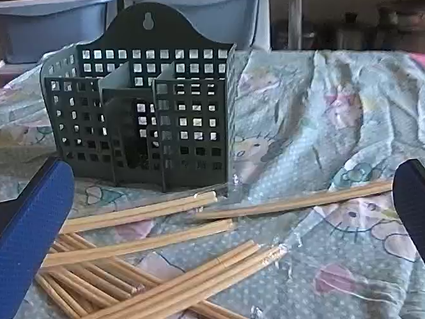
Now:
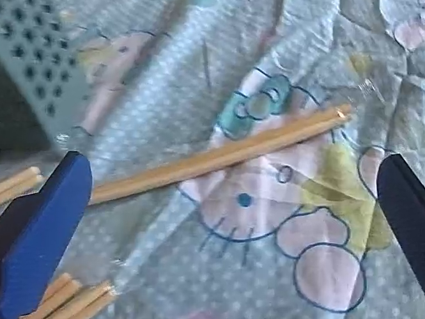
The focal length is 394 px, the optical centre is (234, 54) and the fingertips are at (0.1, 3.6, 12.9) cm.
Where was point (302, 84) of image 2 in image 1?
[378, 167]
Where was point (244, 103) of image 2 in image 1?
[346, 174]
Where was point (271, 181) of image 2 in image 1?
[365, 209]
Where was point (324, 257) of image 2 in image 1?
[399, 239]
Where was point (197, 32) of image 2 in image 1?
[308, 141]
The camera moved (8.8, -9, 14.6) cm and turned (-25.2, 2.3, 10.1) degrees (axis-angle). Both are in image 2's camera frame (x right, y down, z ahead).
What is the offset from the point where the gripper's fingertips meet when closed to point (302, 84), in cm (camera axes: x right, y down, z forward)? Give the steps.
Match in image 1: (378, 167)
Lens distortion: too large to triangulate
Estimated depth ≈ 21.3 cm
Right of the camera = (x − centre x) × depth ÷ focal length = (302 − 234) × 21.3 ÷ 394 = 3.7 cm
Down from the camera = (y − centre y) × depth ÷ focal length = (84 − 54) × 21.3 ÷ 394 = 1.6 cm
From the fingertips = (right, down, depth) − fingertips = (3.7, 1.6, 21.3) − (0.1, 3.6, 12.9) = (3.6, -2.0, 8.4) cm
Between the fingers? no
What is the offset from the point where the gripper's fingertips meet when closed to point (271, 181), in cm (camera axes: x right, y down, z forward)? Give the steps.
Match in image 1: (365, 209)
Lens distortion: too large to triangulate
Estimated depth ≈ 17.9 cm
Right of the camera ≈ 1.8 cm
Down from the camera ≈ 6.0 cm
From the fingertips = (right, down, depth) − fingertips = (1.8, 6.0, 17.9) − (0.1, 3.6, 12.9) = (1.7, 2.4, 5.0) cm
Between the fingers? no
